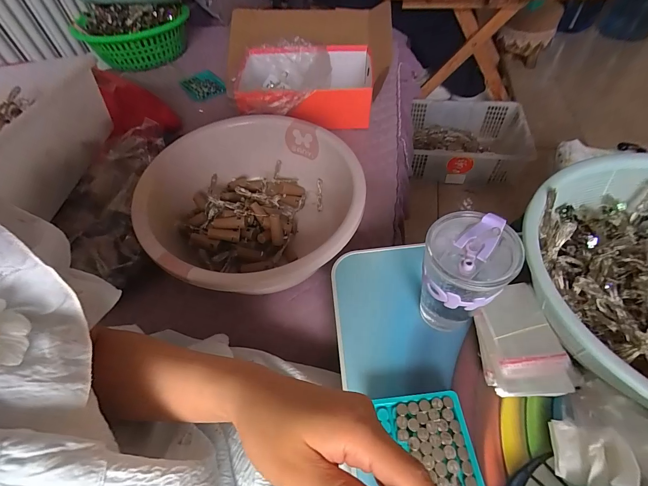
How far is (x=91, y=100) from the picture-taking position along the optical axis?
56.8 centimetres

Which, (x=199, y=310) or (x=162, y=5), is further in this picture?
(x=162, y=5)

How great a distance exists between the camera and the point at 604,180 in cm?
40.3

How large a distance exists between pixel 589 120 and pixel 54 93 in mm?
1963

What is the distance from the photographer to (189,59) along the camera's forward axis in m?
1.117

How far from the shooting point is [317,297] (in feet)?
1.680

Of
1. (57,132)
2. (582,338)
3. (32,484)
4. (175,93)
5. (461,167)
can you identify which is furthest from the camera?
(461,167)

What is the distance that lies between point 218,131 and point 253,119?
6.5 centimetres

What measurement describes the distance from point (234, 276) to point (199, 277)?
0.044m

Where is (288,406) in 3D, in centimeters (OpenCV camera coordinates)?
(-1.9, 8.9, 17.6)

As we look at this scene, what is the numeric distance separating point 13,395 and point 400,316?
393mm

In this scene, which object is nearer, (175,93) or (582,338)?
(582,338)

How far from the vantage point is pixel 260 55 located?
2.600 feet

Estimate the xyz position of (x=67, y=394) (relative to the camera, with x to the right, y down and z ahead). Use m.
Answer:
(-0.147, 0.087, 0.186)

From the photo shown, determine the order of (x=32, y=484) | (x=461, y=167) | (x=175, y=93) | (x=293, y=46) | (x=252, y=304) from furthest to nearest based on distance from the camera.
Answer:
1. (x=461, y=167)
2. (x=175, y=93)
3. (x=293, y=46)
4. (x=252, y=304)
5. (x=32, y=484)

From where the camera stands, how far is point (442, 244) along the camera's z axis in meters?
0.318

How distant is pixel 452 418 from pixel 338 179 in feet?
1.301

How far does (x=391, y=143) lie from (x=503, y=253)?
495 mm

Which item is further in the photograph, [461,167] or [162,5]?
[461,167]

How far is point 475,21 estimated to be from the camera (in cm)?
102.9

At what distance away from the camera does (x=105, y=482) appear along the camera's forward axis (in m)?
0.182

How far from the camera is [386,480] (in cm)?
14.7

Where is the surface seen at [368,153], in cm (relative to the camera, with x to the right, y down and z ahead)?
(9.6, -19.2, 69.4)
